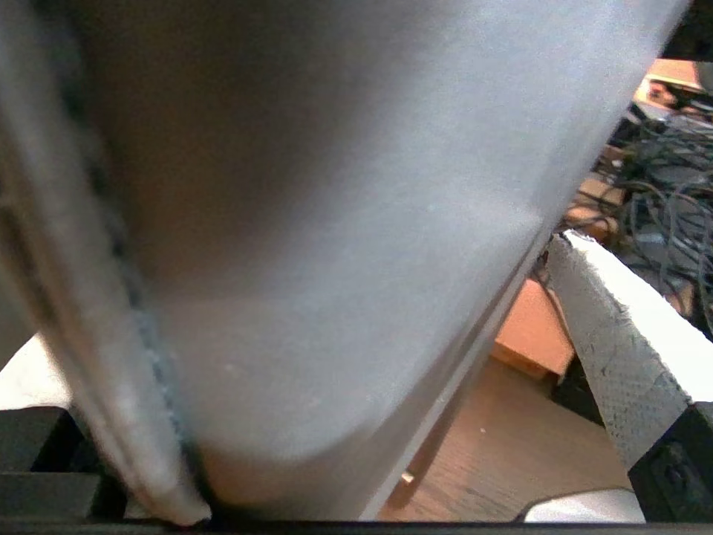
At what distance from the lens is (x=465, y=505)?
0.776 metres

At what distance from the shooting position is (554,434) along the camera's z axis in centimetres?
92.1

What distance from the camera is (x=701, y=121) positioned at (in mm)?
911

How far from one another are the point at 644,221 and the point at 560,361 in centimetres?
25.6

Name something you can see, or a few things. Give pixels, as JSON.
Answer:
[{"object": "leather", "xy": [326, 222]}]

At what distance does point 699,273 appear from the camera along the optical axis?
0.697 metres

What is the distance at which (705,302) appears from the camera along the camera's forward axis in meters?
0.690

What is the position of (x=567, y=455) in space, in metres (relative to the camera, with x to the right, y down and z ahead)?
(0.385, 0.345, 0.896)

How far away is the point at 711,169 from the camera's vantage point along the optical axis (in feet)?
2.649

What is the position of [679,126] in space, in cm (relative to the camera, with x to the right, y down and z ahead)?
(58.0, -25.4, 90.1)

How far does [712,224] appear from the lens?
745 millimetres

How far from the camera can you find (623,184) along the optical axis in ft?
2.746
